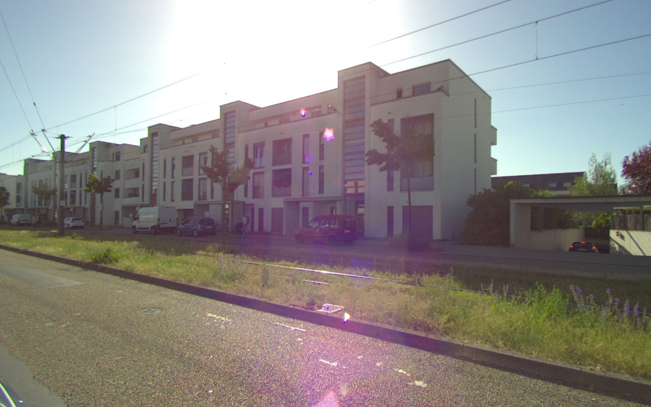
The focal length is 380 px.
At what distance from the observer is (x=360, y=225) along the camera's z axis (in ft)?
105

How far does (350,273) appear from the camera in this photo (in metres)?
10.4

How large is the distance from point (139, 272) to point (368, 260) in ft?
26.5

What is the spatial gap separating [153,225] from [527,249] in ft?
95.1

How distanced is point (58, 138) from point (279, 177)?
17.1 metres

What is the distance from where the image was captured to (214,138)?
4539 centimetres

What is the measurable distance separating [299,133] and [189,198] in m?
18.1

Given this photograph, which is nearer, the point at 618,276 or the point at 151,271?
the point at 151,271

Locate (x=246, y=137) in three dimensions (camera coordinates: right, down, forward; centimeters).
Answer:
(-786, -638, 3808)

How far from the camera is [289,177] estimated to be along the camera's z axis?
3644 cm

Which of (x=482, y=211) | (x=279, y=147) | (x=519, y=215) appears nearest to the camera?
(x=519, y=215)

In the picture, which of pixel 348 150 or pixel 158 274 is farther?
pixel 348 150

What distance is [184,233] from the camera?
30664 millimetres

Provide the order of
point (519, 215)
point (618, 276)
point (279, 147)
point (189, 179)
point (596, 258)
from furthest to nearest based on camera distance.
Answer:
point (189, 179) → point (279, 147) → point (519, 215) → point (596, 258) → point (618, 276)

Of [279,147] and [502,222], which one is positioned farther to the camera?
[279,147]

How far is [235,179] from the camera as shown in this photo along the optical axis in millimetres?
28018

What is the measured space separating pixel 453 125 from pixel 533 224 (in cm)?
875

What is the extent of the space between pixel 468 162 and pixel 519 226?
1043 centimetres

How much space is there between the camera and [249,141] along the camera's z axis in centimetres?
3786

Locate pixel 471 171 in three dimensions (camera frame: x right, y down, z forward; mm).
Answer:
(11616, -2487, 30897)

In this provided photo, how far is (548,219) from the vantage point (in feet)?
86.9

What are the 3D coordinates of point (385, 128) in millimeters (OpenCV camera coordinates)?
(2907, -3575, 18865)

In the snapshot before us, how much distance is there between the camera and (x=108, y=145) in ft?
199
